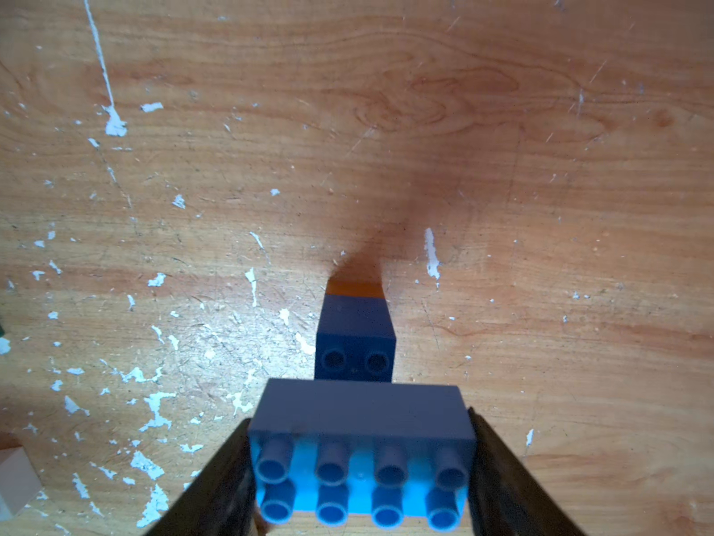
From the viewpoint, point [469, 144] is farther than the brick at [359, 417] by approximately 7.1 cm.
The camera depth at point [637, 207] is 16.4 cm.
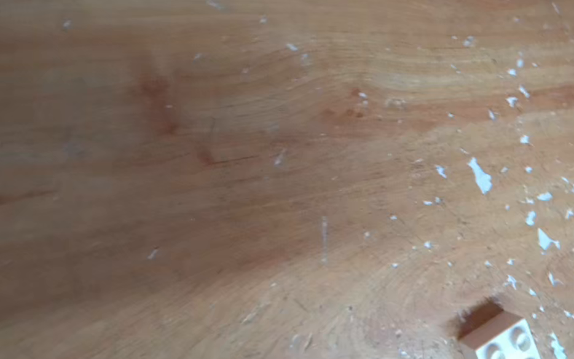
The camera depth at point [120, 248] is 20.0 cm.
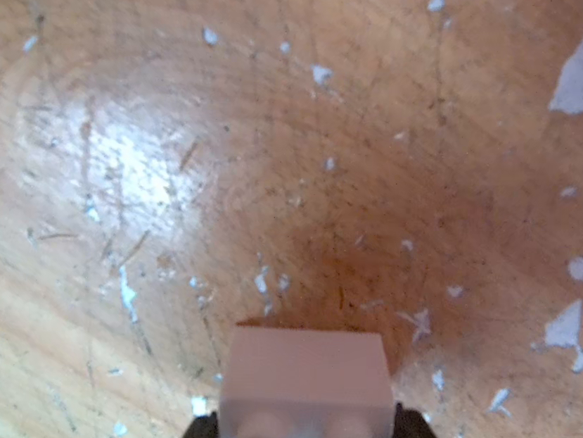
The camera depth at point [344, 346] is 10.1 cm.
